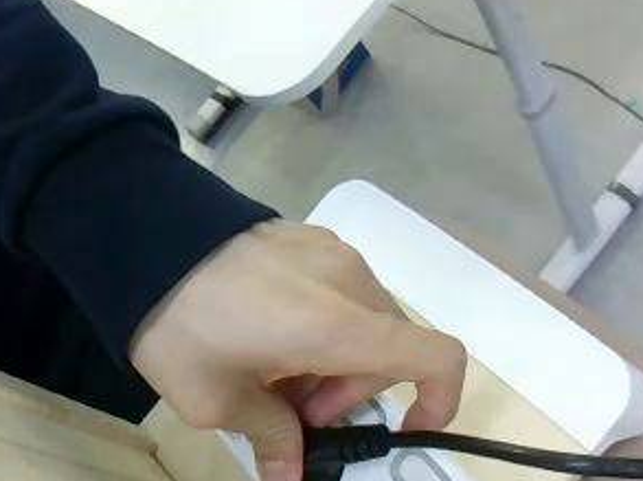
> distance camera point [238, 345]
25.9 centimetres
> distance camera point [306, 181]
176.7 centimetres
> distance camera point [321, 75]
60.4 centimetres
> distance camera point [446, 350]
27.4 centimetres
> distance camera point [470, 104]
166.1 centimetres
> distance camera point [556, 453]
31.4 centimetres
